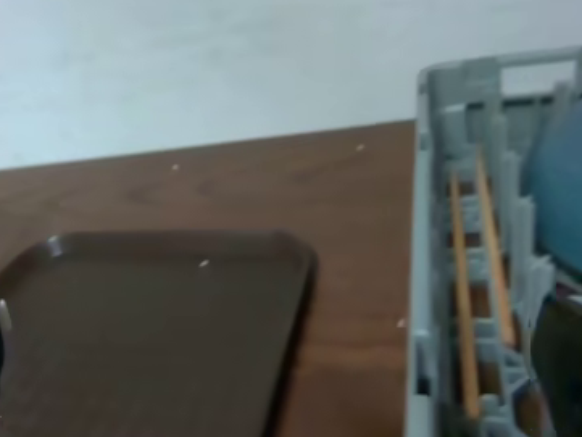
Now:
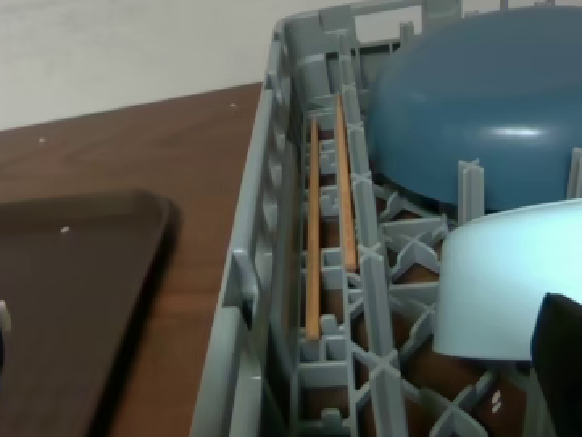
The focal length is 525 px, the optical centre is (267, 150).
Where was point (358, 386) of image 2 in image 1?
out of view
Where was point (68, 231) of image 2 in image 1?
[208, 265]
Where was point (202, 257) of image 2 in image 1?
[342, 308]
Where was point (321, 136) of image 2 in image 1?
[462, 191]
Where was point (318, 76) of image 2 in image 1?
[456, 126]
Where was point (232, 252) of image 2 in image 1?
[415, 334]
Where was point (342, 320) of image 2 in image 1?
[503, 400]
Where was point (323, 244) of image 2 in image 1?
[474, 312]
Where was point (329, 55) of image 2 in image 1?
[471, 106]
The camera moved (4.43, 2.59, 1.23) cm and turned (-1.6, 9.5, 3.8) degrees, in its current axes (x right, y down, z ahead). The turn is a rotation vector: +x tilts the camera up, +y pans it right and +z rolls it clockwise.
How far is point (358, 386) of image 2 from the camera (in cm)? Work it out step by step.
Match in image 1: out of view, so can't triangulate
Depth ≈ 25.2 cm
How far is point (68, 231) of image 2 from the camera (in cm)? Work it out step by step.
Match in image 1: (208, 265)
Lens distortion: small
With the camera's turn undone = (208, 265) rotated by (1.6, -9.5, -3.8) degrees = (126, 260)
Shift in x = 126 - 68 = 58 px
Pixels from centre = 126 - 267 = -141 px
Depth = (focal length * move right - pixels from centre * move ahead) / shift = (525 * 4.43 - (-141) * 1.23) / 58 = (2325.75 - (-173.43)) / 58 = 2499.18 / 58 = 43.1 cm
